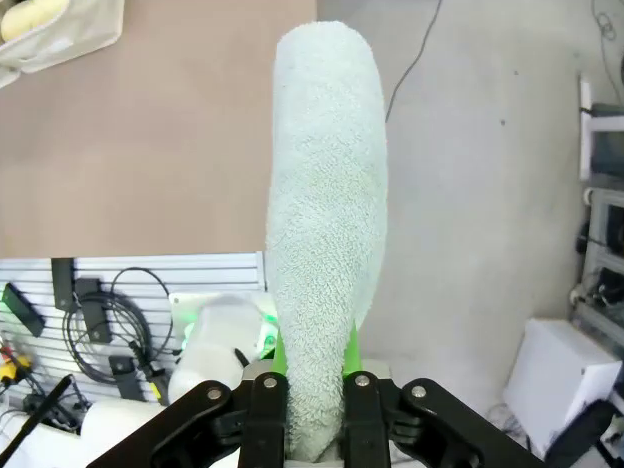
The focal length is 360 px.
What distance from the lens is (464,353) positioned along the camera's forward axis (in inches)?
62.94

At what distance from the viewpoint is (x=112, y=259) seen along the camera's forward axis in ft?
2.19

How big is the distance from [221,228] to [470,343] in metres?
1.50

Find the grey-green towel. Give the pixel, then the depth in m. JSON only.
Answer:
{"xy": [324, 195], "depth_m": 0.129}

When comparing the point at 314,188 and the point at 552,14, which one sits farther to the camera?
the point at 552,14

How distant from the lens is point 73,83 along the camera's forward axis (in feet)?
1.50

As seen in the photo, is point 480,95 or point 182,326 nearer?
point 182,326

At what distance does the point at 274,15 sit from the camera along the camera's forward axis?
0.44m

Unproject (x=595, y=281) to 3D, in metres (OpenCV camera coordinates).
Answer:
(1.344, 0.216, 1.341)

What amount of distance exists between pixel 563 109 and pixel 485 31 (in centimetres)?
52.3

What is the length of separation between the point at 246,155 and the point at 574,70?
1.73 metres

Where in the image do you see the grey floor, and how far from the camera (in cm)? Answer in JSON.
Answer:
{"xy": [468, 195], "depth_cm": 144.7}

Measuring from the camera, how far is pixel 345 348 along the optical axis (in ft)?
0.39

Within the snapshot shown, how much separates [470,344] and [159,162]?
1.61m

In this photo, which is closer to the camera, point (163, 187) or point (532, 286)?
point (163, 187)

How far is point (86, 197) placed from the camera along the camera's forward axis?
1.627 ft

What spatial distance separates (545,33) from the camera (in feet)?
4.17

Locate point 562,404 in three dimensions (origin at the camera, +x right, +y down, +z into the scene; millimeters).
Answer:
(1063, 716, 1156)

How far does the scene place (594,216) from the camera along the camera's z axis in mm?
1332
